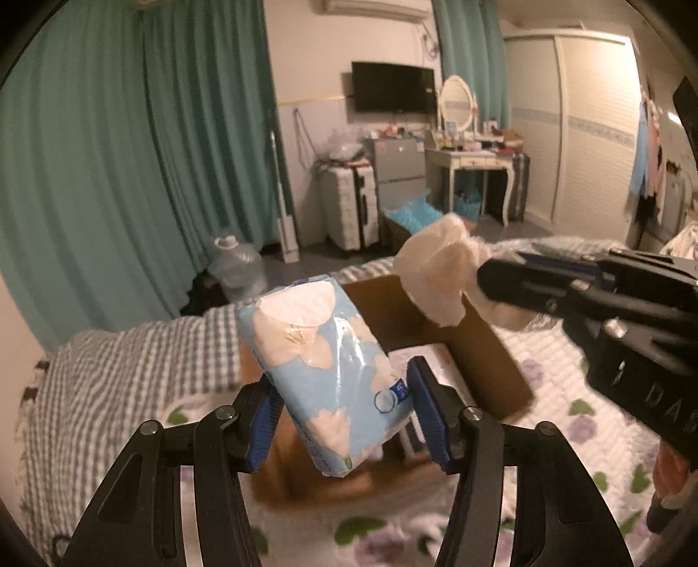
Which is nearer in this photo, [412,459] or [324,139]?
[412,459]

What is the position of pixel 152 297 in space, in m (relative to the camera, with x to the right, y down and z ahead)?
(-1.023, 0.017, 1.165)

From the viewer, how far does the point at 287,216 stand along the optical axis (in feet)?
6.36

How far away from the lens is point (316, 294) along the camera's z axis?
0.11m

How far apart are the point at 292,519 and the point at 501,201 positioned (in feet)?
8.91

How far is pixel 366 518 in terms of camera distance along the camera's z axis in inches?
7.69

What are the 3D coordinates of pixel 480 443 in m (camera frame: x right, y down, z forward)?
(0.038, 0.042, 0.060)

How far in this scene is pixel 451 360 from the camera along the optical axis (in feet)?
0.85

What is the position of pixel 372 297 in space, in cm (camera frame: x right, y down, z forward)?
(2.8, 0.4, 28.9)

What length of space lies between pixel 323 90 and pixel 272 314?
2.10m

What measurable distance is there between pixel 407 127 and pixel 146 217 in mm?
2006

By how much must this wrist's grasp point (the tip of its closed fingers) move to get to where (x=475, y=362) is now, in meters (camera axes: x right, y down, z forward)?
(0.129, 0.033, 0.109)

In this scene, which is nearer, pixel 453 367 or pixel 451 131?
pixel 453 367

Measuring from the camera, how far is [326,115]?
1.67 meters

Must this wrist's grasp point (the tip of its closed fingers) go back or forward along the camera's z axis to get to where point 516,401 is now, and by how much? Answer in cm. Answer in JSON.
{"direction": "forward", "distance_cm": 4.9}

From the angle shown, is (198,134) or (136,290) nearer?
(136,290)

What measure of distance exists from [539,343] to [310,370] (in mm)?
376

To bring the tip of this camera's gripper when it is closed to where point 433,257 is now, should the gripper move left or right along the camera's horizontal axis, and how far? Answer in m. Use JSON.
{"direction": "right", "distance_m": 0.045}

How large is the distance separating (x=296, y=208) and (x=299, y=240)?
0.913 feet

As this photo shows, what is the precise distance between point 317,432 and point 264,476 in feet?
0.38

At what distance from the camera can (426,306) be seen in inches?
5.71

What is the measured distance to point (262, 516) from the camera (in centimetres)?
19.2

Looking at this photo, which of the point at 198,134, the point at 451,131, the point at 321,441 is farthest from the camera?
the point at 451,131

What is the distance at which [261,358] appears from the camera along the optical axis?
9.1 centimetres

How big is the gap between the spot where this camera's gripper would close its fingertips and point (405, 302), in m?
0.19

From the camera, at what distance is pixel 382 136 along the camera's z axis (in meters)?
1.63

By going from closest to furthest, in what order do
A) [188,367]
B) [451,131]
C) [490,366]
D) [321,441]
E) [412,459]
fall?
[321,441]
[412,459]
[490,366]
[188,367]
[451,131]
